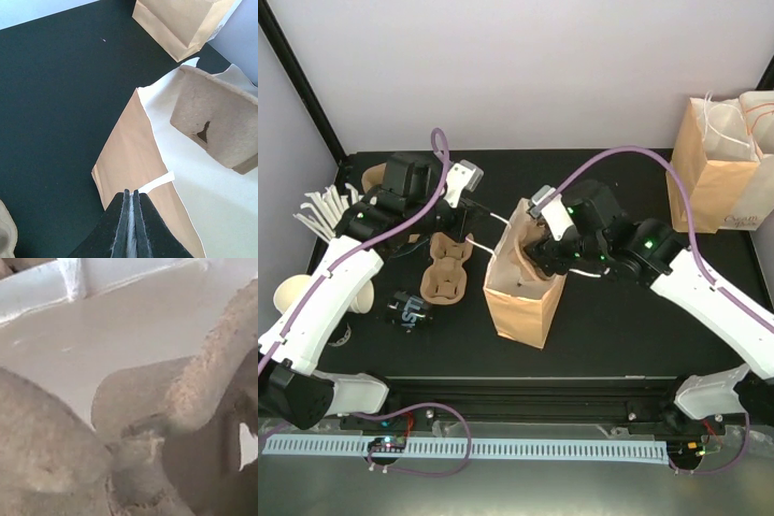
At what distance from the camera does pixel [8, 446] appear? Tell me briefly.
7.5 cm from the camera.

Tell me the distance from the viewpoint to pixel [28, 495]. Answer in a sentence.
It's roughly 8.0 cm from the lens.

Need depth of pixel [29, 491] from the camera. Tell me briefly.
Somewhere near 8.0 cm.

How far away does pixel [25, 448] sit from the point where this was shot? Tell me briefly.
Close to 7.6 cm.

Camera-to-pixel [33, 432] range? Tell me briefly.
7.6 cm, roughly.

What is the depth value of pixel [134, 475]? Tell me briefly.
Approximately 9.2 cm.

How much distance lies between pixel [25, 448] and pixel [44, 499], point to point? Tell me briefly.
Just about 1.0 cm.

